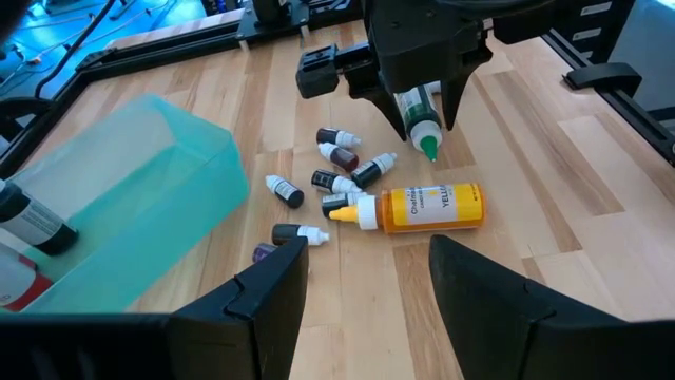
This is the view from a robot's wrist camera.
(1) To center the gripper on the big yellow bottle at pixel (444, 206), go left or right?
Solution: Right
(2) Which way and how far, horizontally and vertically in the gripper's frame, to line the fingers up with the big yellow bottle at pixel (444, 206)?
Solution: Right by 0.067 m, down by 0.040 m
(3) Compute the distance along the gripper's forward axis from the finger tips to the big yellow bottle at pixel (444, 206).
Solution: ~0.138 m
